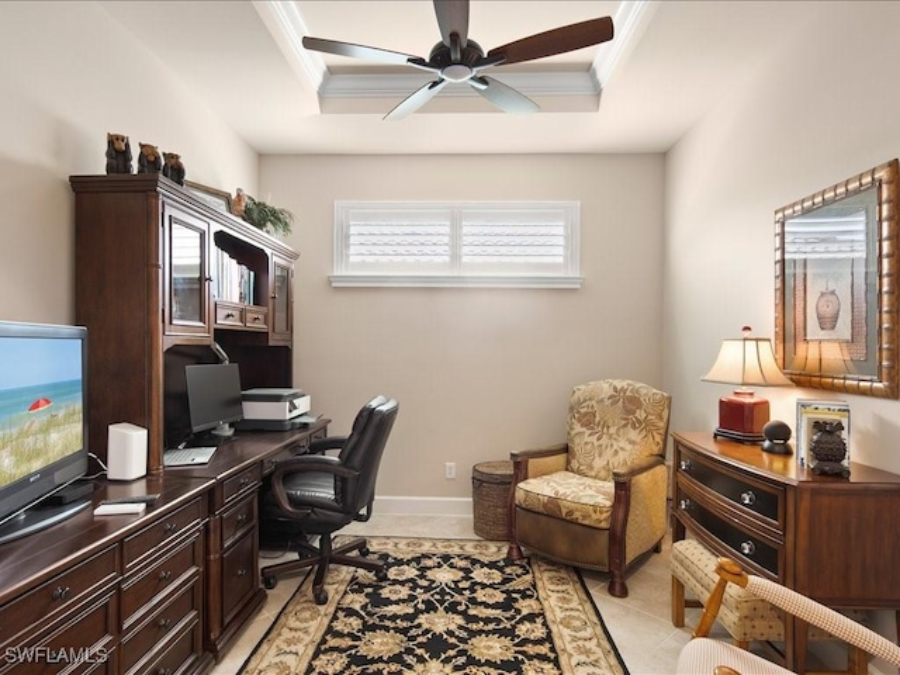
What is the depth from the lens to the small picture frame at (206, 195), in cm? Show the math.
Edge pixels: (185, 184), (230, 204)
Real span across the line of sight ≈ 29.3 cm
Apparent span = √((230 - 185)² + (204 - 184)²) = 49 px
Focal length ≈ 500 px
Distance = focal length · real span / apparent span = 500 · 29.3 / 49 = 299.0 cm
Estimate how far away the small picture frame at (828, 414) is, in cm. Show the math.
Edge pixels: (810, 399), (810, 468)
Real span across the line of sight ≈ 26.7 cm
Apparent span = 468 - 399 = 69 px
Distance = focal length · real span / apparent span = 500 · 26.7 / 69 = 193.5 cm
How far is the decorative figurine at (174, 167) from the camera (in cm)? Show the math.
Edge pixels: (163, 153), (184, 185)
Real span across the line of sight ≈ 17.7 cm
Apparent span = √((184 - 163)² + (185 - 153)²) = 38 px
Distance = focal length · real span / apparent span = 500 · 17.7 / 38 = 232.9 cm
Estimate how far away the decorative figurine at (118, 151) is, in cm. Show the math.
Edge pixels: (118, 133), (118, 174)
Real span across the line of sight ≈ 17.0 cm
Apparent span = 174 - 133 = 41 px
Distance = focal length · real span / apparent span = 500 · 17.0 / 41 = 207.3 cm
